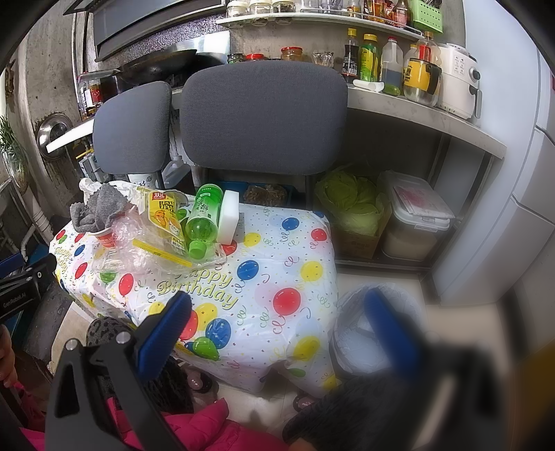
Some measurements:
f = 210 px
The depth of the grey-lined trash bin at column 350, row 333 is 0.529 meters.
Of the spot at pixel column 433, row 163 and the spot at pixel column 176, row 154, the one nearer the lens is the spot at pixel column 433, row 163.
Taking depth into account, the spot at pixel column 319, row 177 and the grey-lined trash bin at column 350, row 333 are 0.608 meters apart.
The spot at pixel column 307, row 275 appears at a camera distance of 0.354 meters.
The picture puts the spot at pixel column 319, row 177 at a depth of 0.851 meters.
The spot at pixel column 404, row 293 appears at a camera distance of 0.515 meters.
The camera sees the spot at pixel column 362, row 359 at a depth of 0.493 meters.
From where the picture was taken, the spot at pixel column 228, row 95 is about 0.404 meters away.
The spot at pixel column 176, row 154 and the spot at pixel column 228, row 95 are 0.815 meters apart.
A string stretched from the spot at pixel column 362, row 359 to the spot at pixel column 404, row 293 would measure 0.223 meters.
